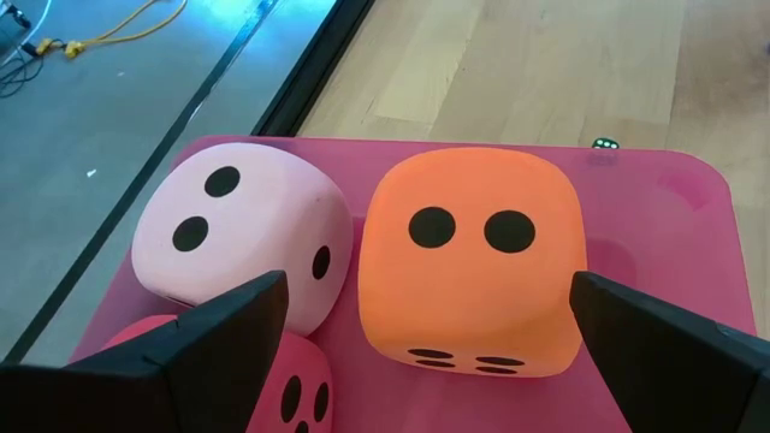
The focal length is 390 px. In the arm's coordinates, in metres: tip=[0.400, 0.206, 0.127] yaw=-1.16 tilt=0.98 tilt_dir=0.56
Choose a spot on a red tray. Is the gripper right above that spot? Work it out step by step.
Red tray: pixel (674, 217)
Spot straight below the gripper: (434, 318)
Offset right in the image ≈ 0.118 m
Offset up in the image ≈ 0.066 m
Image right, in the arm's axes = (cos(yaw), sin(yaw)) = (cos(-1.16), sin(-1.16)) = (0.399, -0.917)
Image up, in the arm's axes = (-sin(yaw), cos(yaw)) = (0.917, 0.399)
Move = offset right × image right + offset up × image up = 0.118 × (0.399, -0.917) + 0.066 × (0.917, 0.399) = (0.108, -0.082) m
Goal = tip + move = (0.400, 0.206) + (0.108, -0.082) = (0.508, 0.124) m
Length of the move = √(0.108² + (-0.082)²) = 0.136 m
Lined up (within 0.02 m)? 0.136 ≥ 0.02, so no
